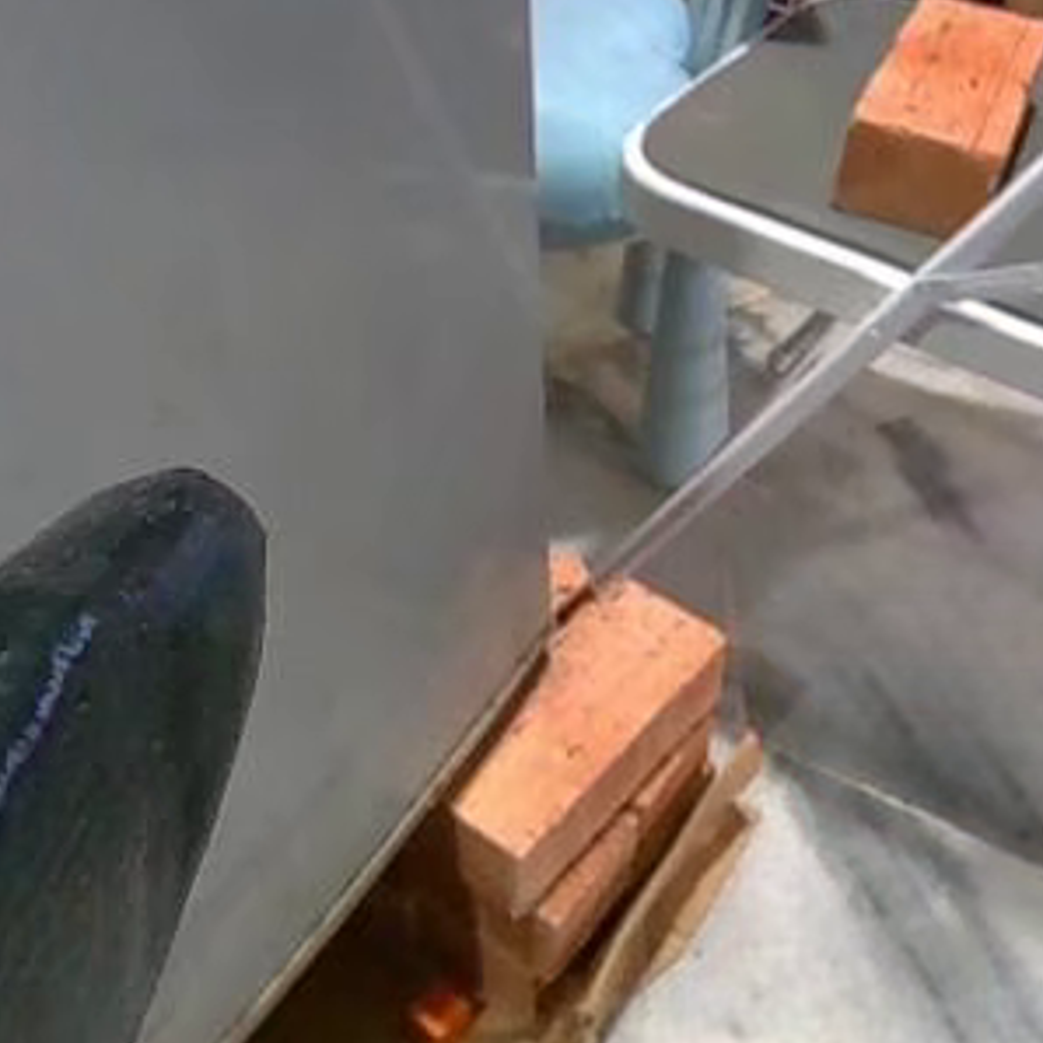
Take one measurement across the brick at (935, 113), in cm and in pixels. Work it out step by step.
True size ≈ 10.1 cm
Edge pixels: (857, 92), (1019, 137)
Apparent size = sqrt((1019 - 857)^2 + (137 - 92)^2) = 168 px
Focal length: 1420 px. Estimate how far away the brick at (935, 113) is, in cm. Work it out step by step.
Depth = focal length * true size / apparent size = 1420 * 10.1 / 168 = 85.4 cm
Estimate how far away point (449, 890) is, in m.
0.847
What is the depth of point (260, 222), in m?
0.490
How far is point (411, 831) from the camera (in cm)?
75.3
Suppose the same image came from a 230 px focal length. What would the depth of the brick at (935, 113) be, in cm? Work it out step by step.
Depth = focal length * true size / apparent size = 230 * 10.1 / 168 = 13.8 cm
